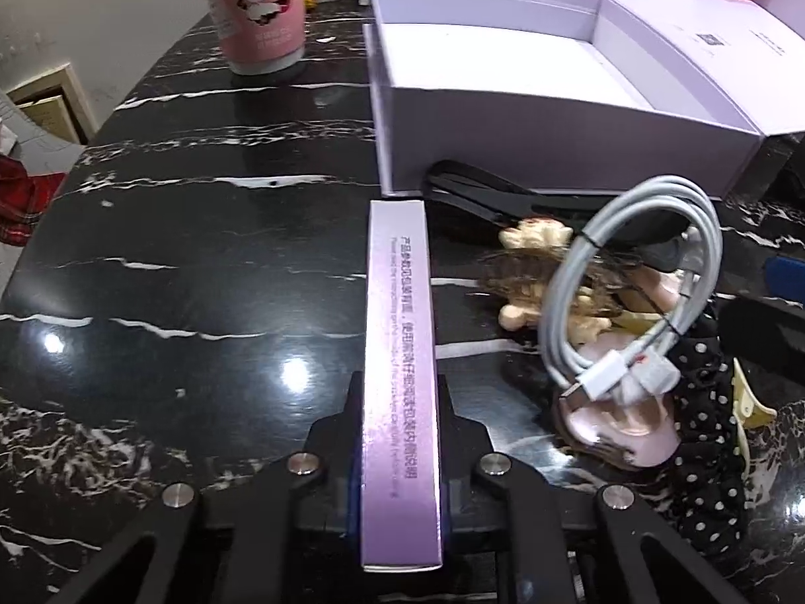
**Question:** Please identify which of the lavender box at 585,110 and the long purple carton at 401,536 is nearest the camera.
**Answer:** The long purple carton

